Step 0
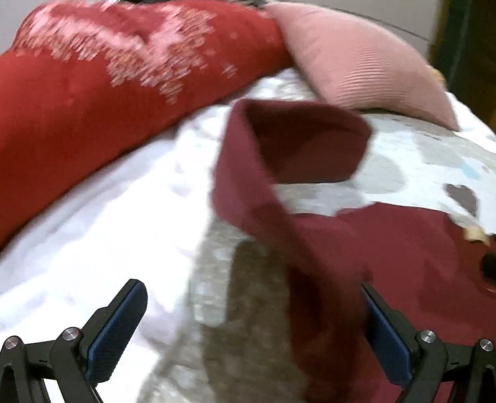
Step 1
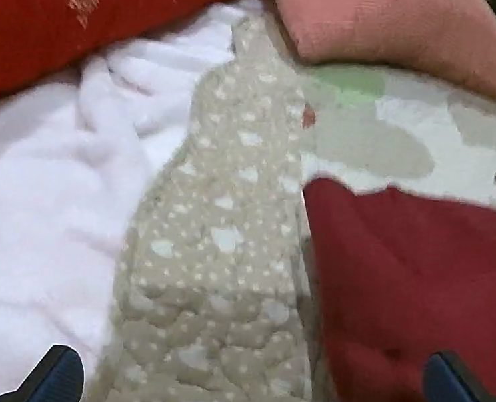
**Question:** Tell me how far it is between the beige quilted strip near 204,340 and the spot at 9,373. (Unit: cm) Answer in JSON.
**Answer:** {"value_cm": 8.5}

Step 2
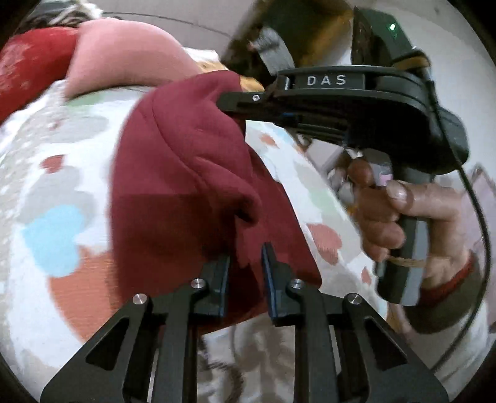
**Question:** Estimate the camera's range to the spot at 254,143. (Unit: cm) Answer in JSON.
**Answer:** {"value_cm": 43.0}

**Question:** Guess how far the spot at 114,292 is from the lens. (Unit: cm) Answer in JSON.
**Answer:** {"value_cm": 13.4}

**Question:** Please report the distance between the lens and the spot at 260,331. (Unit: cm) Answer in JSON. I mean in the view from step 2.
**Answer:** {"value_cm": 17.5}

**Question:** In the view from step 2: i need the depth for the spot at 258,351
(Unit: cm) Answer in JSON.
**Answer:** {"value_cm": 15.8}

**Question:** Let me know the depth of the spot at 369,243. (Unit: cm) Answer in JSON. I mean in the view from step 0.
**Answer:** {"value_cm": 19.1}

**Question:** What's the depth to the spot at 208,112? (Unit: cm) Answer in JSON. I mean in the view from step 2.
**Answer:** {"value_cm": 13.9}

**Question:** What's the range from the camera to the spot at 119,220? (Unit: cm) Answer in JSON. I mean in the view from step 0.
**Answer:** {"value_cm": 21.3}

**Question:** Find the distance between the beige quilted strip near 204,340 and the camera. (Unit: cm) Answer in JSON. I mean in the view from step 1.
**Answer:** {"value_cm": 16.6}

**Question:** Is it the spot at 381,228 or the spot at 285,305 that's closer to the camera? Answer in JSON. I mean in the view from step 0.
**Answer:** {"value": "spot at 285,305"}

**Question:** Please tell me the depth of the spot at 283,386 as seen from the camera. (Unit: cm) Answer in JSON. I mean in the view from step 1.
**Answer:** {"value_cm": 16.0}

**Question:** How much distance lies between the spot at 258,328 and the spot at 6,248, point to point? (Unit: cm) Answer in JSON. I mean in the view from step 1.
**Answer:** {"value_cm": 13.2}

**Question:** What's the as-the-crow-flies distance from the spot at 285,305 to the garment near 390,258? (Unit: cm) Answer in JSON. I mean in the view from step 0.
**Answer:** {"value_cm": 10.1}

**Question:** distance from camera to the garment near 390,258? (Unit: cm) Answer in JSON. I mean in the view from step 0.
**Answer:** {"value_cm": 18.1}

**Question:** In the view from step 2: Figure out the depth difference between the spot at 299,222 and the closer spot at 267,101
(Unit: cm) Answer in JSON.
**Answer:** {"value_cm": 21.2}

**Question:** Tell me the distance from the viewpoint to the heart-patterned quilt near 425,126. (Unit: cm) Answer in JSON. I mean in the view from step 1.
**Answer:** {"value_cm": 38.4}

